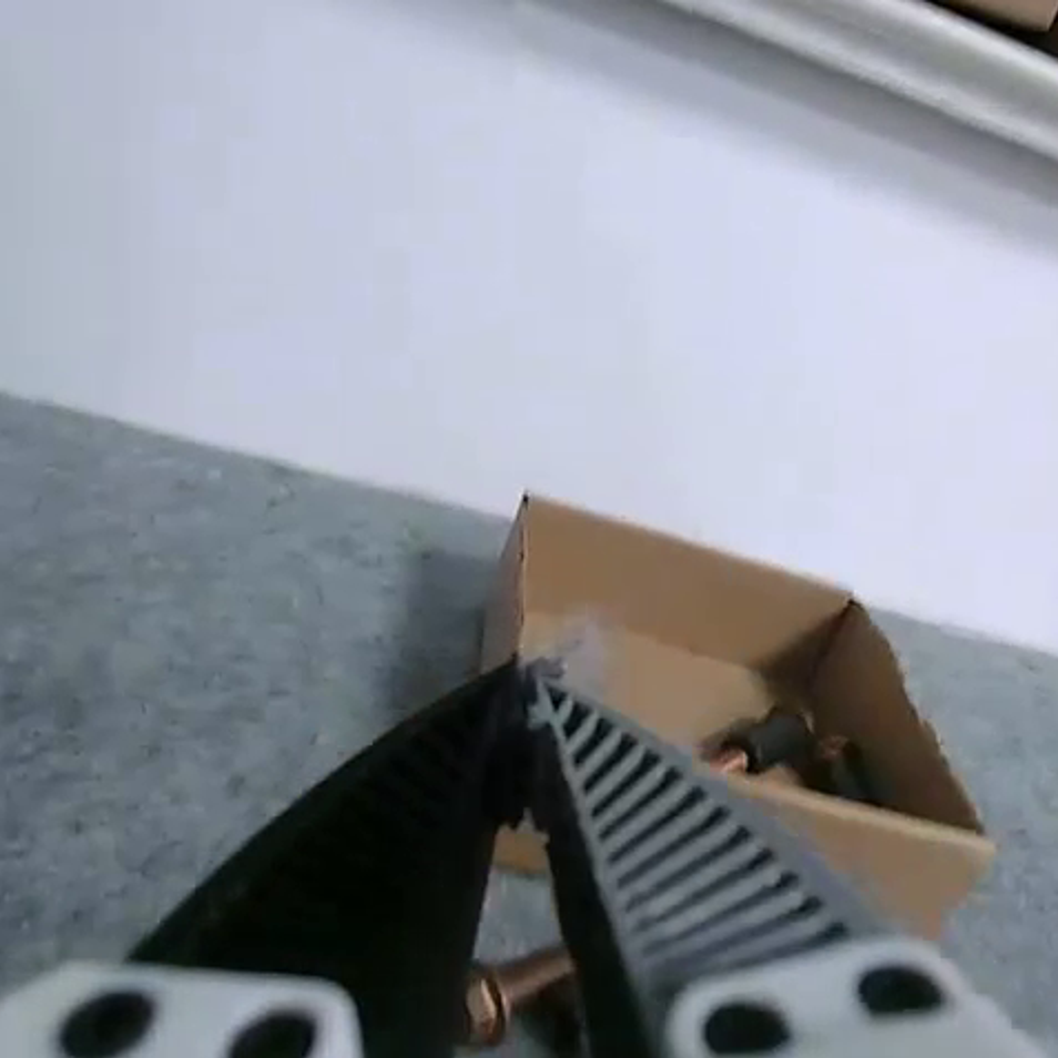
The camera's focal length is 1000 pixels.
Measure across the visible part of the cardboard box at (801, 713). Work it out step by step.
True size: about 18.9 cm
Edges: (510, 534), (980, 824)
Size in pixels = sqrt((980 - 510)^2 + (824 - 534)^2) = 552 px
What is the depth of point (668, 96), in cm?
40.2
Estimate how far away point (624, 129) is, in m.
0.41
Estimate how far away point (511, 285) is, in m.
0.43
